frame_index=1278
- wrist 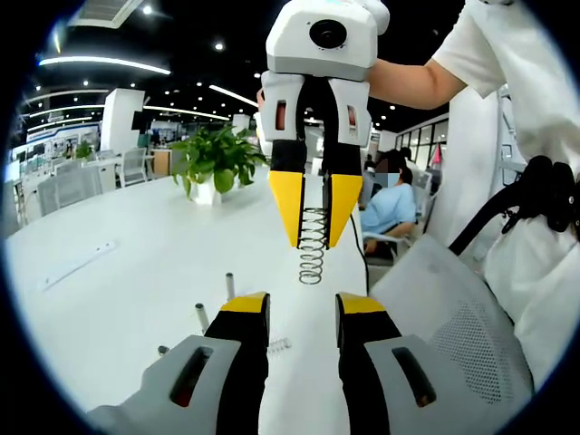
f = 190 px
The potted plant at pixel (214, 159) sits 58.1 cm from the camera.
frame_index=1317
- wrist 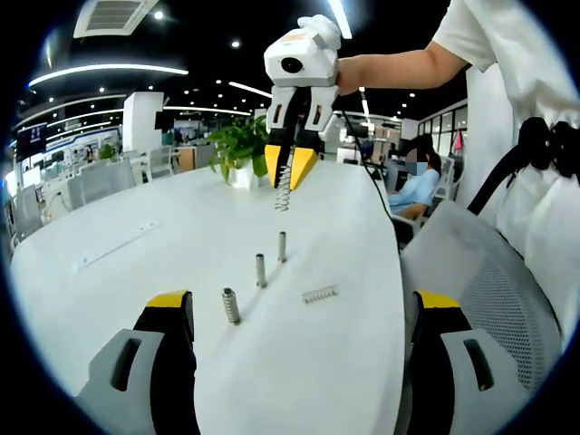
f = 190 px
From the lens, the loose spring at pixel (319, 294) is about 27.1 cm away.
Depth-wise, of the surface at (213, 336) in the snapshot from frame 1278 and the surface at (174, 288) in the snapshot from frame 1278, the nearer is the surface at (213, 336) in the snapshot from frame 1278.
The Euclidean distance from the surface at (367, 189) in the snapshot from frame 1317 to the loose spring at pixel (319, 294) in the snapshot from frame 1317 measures 74.4 cm.
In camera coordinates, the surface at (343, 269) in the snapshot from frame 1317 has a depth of 33.0 cm.
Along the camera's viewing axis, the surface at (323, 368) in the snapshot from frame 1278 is 18.5 cm out.
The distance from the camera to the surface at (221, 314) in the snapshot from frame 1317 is 21.7 cm.
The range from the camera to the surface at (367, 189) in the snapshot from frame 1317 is 90.5 cm.
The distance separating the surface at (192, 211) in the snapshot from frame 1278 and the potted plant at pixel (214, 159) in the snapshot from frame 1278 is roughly 19.5 cm.
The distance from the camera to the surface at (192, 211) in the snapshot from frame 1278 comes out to 59.2 cm.
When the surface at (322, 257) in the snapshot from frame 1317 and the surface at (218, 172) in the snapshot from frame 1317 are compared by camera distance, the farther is the surface at (218, 172) in the snapshot from frame 1317.
